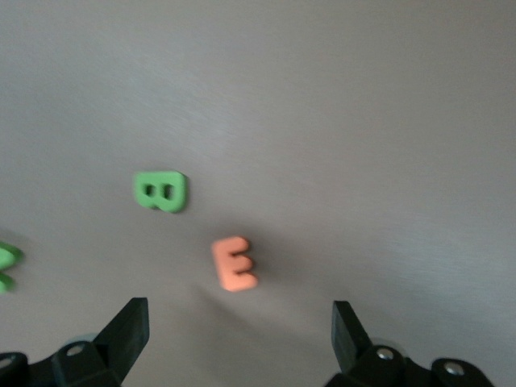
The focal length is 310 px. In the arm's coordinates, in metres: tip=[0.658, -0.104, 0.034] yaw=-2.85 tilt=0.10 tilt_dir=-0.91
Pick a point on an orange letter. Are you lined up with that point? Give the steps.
Orange letter: at (234, 265)
Going straight down, the gripper lands at: (247, 293)
Gap right in the picture ≈ -0.007 m
Gap up in the picture ≈ 0.020 m
Picture right, in the arm's axes = (cos(yaw), sin(yaw)) = (cos(-2.85), sin(-2.85)) = (-0.958, -0.287)
Picture up, in the arm's axes = (-sin(yaw), cos(yaw)) = (0.287, -0.958)
Move = gap right · picture right + gap up · picture up = -0.007 · (-0.958, -0.287) + 0.020 · (0.287, -0.958) = (0.012, -0.017) m
Goal = tip + move = (0.658, -0.104) + (0.012, -0.017) = (0.670, -0.121) m
Length of the move = √(0.012² + (-0.017)²) = 0.021 m
Lined up (within 0.02 m)? 0.021 ≥ 0.02, so no
